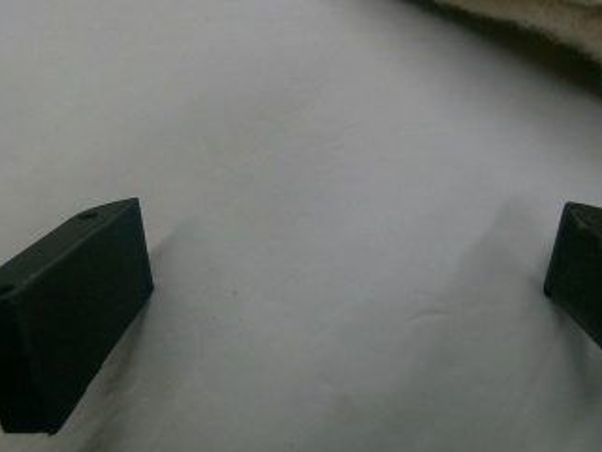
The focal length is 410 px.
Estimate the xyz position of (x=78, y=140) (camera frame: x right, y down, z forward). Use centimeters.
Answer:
(-6.1, -2.4, 11.5)

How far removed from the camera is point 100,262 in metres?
0.07

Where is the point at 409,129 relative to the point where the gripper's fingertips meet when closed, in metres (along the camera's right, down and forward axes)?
(0.015, -0.034, 0.004)

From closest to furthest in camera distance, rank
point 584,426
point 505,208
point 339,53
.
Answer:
1. point 584,426
2. point 505,208
3. point 339,53

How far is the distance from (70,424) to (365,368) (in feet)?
0.20

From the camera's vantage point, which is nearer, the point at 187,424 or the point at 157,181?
the point at 187,424

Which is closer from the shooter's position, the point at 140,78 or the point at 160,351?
the point at 160,351

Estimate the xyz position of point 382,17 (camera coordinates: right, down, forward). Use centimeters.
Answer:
(2.8, -7.0, 13.5)

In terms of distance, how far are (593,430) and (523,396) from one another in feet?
0.05

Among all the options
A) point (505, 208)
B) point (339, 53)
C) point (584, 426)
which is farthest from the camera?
point (339, 53)

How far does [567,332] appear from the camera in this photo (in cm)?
9.1

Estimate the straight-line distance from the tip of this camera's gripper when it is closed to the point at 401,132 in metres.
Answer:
0.04

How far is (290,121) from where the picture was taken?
0.12 m

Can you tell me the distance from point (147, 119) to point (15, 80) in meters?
0.04

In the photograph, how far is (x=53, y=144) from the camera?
114mm

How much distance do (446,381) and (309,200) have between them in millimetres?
54

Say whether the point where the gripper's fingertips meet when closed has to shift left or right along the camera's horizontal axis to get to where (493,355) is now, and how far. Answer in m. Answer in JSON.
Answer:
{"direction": "right", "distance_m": 0.027}

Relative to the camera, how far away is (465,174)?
0.11 meters

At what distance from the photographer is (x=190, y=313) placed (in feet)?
0.31

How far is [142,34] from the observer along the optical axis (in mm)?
132

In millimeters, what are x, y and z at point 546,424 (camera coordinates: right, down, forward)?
(52, 42, 83)

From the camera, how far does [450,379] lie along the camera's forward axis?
87 mm

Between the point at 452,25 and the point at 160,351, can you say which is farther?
the point at 452,25

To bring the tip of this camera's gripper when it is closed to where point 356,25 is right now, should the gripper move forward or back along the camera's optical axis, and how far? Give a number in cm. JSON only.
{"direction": "forward", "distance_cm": 2.2}

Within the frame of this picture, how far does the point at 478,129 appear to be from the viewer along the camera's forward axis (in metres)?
0.12

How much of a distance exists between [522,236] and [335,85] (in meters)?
0.07

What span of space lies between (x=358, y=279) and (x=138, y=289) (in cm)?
4.9
